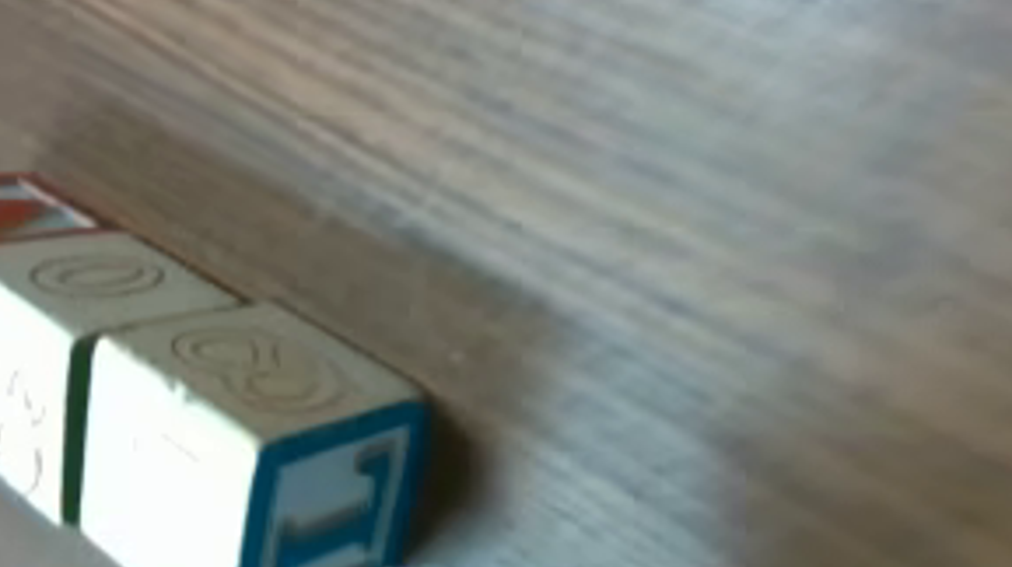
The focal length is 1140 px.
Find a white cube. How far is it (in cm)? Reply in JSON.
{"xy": [253, 425], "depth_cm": 12.7}
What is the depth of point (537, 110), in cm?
12.7
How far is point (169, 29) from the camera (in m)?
0.162
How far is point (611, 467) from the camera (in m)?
0.133
